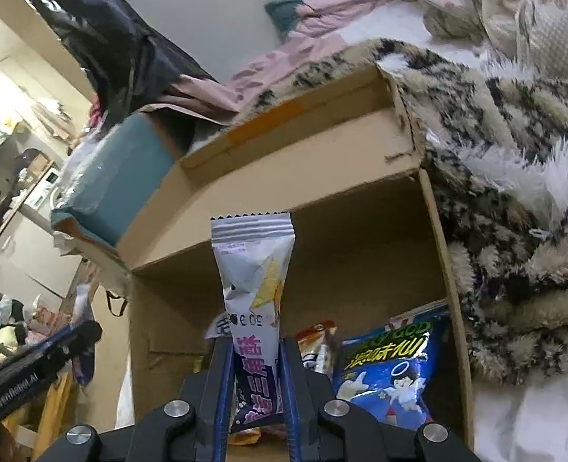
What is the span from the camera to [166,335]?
0.31m

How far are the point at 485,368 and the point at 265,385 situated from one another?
0.597ft

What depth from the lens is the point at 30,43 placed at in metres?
1.17

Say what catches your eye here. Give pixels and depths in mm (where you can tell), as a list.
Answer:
- blue snack bag (385, 372): 180 mm
- box (291, 204)

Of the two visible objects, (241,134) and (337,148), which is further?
(241,134)

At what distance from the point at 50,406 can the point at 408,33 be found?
2068 mm

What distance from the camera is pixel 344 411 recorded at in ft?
0.24

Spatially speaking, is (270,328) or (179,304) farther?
(179,304)

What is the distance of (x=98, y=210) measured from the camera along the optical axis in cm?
57.6

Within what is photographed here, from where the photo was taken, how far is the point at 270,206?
0.792 ft

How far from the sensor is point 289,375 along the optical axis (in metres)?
0.09

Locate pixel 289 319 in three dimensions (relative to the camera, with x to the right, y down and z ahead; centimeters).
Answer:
(0.6, 8.6, 31.0)

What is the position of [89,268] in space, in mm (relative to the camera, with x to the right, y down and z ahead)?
(-1645, 289, 2378)

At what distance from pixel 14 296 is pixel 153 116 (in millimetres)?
2048

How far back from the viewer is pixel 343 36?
3.215 feet

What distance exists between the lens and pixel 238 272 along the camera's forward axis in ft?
0.36

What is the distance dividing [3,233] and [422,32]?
291.4 centimetres
